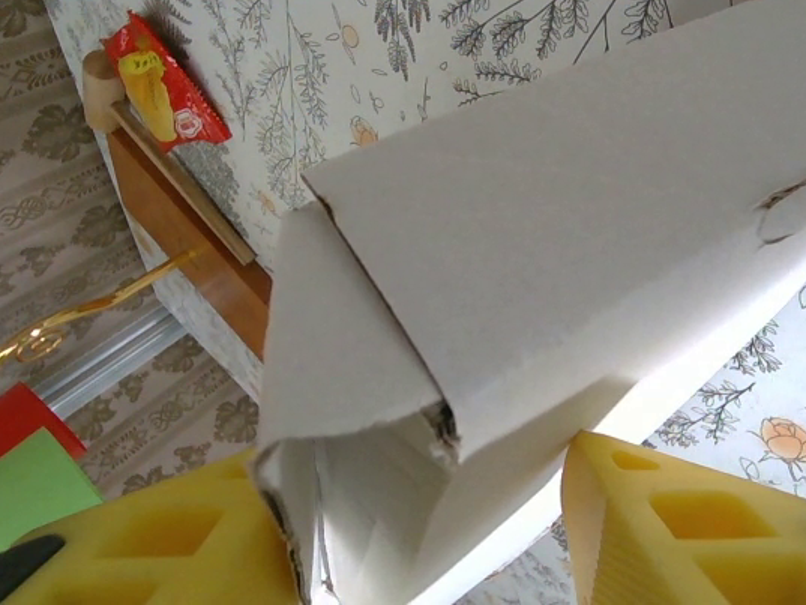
**Where do I need to move, side to side and up and down, to be pointing at the paper box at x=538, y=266?
Options: right by 0.012 meters / down by 0.039 meters | right by 0.012 meters / up by 0.039 meters**
right by 0.012 meters / up by 0.039 meters

